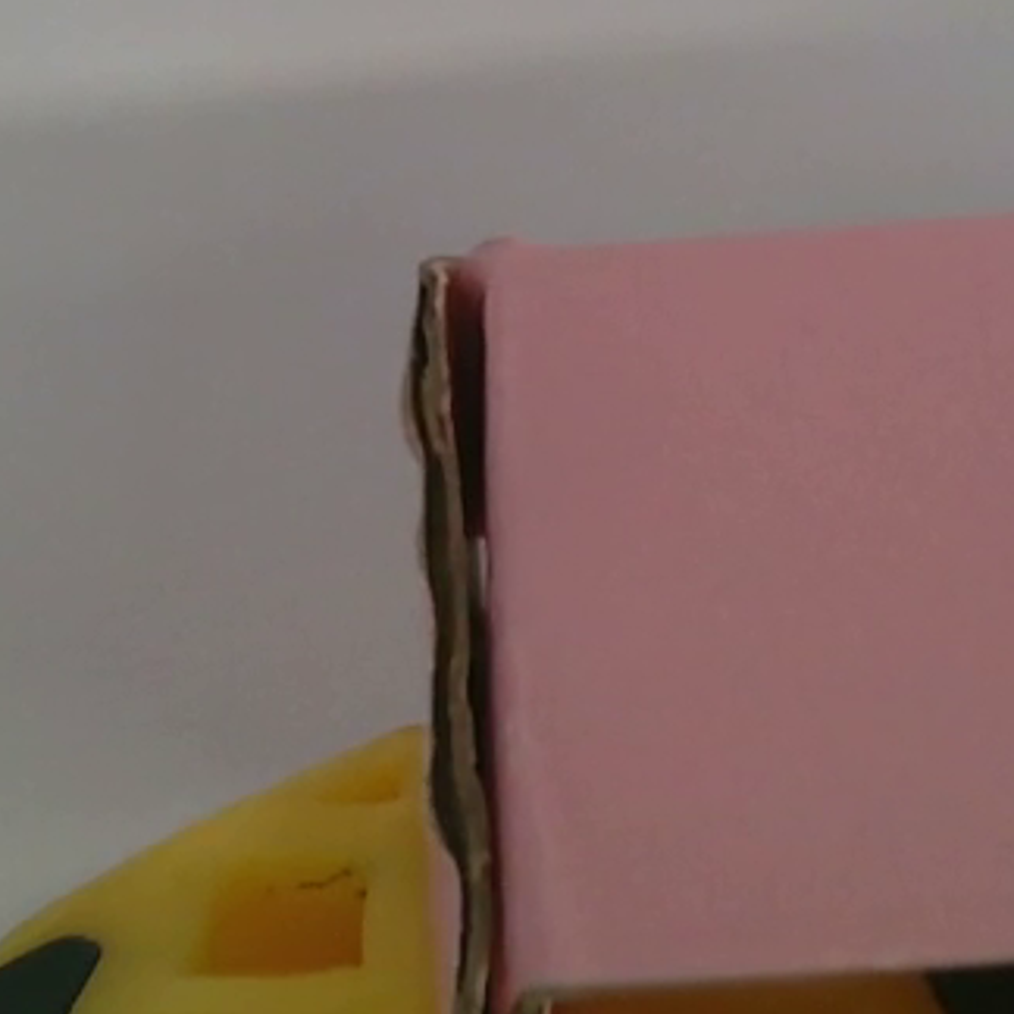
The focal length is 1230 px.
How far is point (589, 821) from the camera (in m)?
0.061
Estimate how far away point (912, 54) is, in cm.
35.7
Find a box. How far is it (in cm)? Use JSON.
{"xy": [968, 593], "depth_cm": 6.6}
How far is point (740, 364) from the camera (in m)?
0.075
